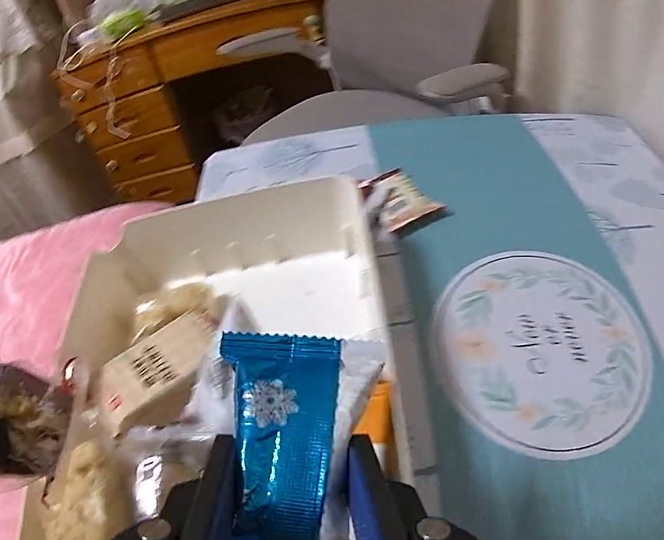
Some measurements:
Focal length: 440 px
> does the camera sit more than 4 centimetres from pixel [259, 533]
yes
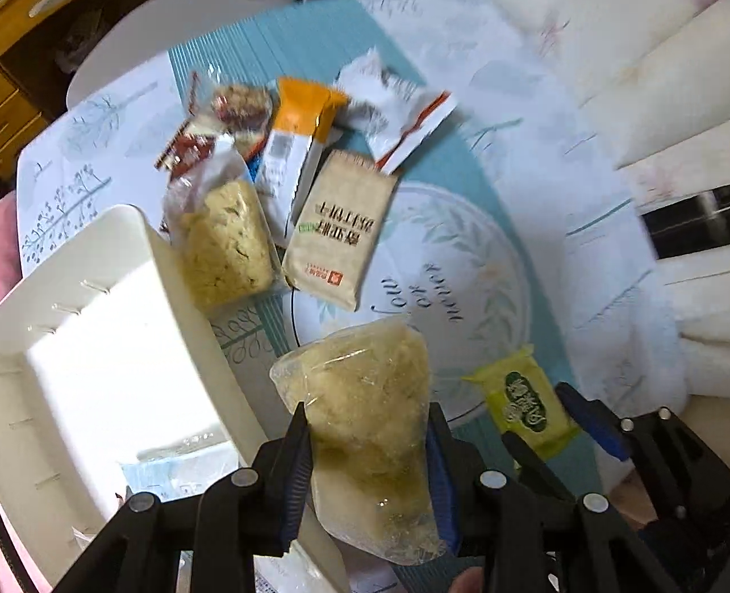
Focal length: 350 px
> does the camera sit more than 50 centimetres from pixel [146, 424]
no
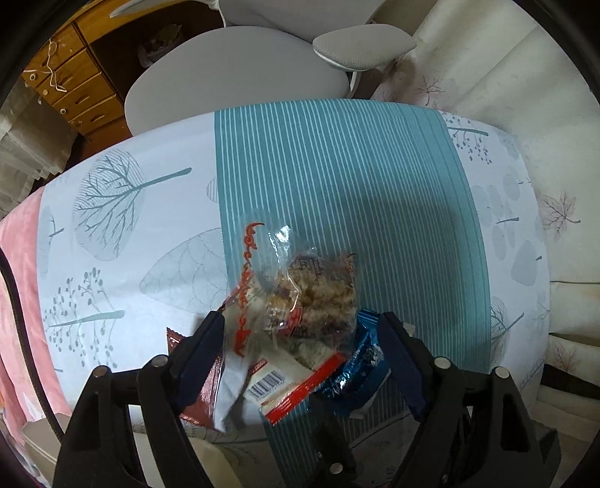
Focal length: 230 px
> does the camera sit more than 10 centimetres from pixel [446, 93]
yes
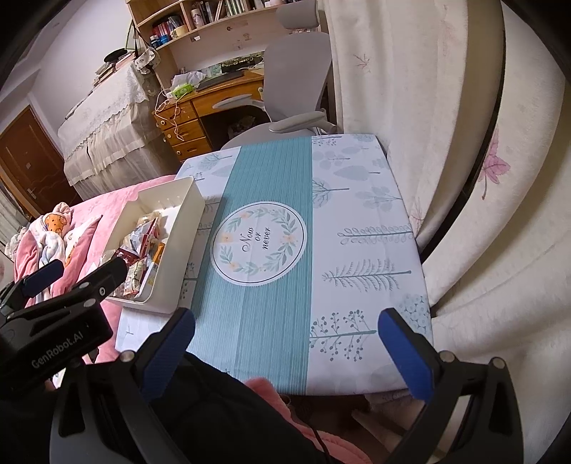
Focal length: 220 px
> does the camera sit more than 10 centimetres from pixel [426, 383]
no
